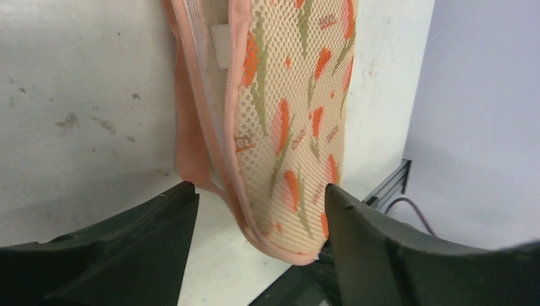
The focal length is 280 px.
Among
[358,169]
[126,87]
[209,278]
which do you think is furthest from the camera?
[358,169]

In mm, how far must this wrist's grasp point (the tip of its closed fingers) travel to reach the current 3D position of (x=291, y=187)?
36

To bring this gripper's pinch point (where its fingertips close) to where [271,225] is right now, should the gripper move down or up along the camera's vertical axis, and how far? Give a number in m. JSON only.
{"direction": "down", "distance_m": 0.025}

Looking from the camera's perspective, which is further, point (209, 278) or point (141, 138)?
point (209, 278)

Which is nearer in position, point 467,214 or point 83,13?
point 83,13

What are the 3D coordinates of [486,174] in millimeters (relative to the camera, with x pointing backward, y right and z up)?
(-562, 451, -38)

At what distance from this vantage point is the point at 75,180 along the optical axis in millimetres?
131

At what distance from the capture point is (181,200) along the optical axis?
4.87 inches

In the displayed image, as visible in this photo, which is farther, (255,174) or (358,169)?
(358,169)

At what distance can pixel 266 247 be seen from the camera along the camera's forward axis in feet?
0.539

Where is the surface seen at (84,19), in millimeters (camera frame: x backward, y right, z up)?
(-117, -79, 59)

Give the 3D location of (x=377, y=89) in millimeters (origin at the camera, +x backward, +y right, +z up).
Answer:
(-398, 159, 97)

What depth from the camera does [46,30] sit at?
10.9cm

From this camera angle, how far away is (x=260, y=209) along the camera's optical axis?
6.22 inches

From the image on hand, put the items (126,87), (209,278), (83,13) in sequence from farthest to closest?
(209,278) > (126,87) > (83,13)

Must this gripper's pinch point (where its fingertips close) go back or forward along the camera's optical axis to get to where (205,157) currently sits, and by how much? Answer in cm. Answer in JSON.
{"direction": "forward", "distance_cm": 2.0}

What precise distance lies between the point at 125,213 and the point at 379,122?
0.416 m

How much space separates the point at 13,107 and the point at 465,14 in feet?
2.198

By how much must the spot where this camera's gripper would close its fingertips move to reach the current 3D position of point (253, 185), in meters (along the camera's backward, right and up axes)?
(0.000, -0.003, 0.001)

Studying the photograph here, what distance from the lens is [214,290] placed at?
0.235m

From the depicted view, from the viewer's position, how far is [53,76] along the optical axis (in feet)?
0.376

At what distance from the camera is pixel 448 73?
1.823ft

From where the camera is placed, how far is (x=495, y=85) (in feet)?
1.687

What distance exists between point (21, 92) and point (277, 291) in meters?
0.301

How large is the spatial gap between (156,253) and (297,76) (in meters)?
0.117

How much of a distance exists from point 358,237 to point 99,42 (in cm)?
13.6
